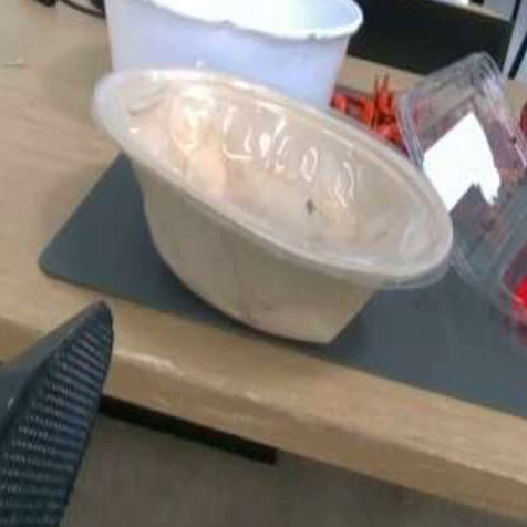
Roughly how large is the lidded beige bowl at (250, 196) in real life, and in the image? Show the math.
Real size ~ 16.5 cm
Edge pixels: (93, 106), (405, 285)
Apparent size = sqrt((405 - 93)**2 + (285 - 106)**2) = 360 px
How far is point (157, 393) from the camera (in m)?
0.26
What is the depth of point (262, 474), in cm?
112.8
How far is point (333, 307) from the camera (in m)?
0.26
